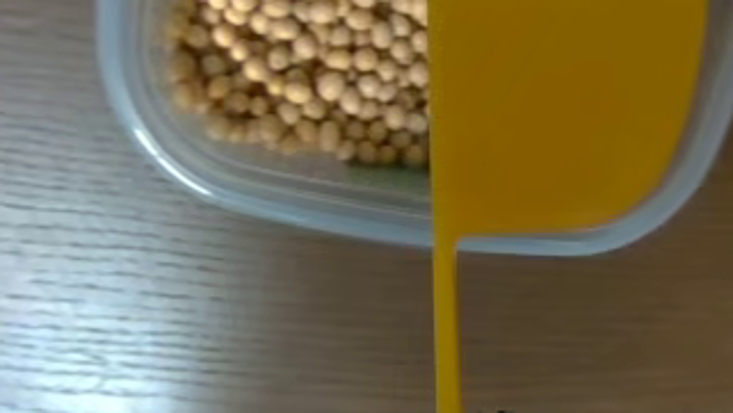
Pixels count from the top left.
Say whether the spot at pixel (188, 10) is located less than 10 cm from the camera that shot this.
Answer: No
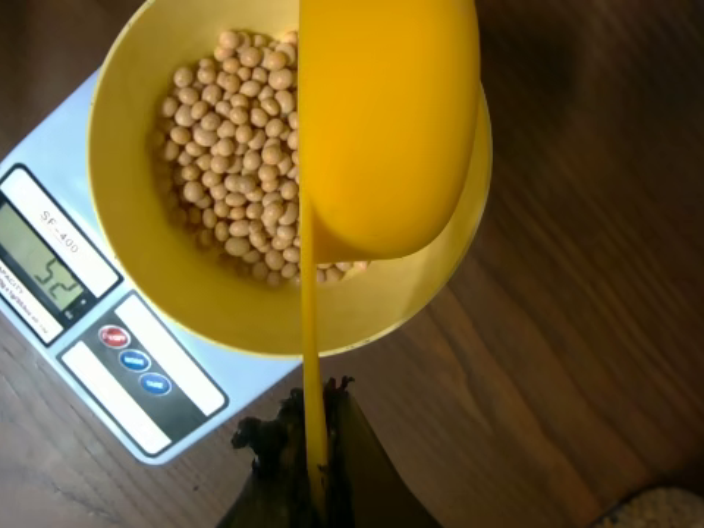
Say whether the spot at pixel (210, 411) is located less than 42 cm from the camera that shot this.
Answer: Yes
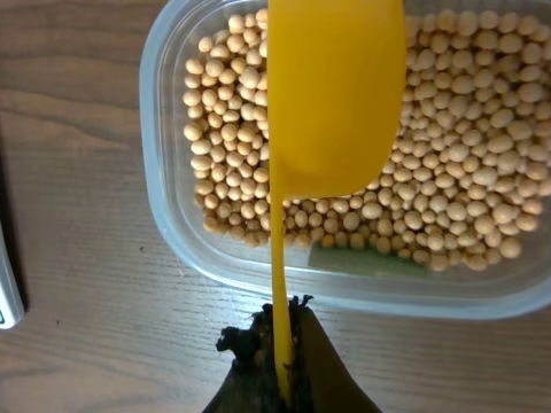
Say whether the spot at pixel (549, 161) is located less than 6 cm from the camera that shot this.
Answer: No
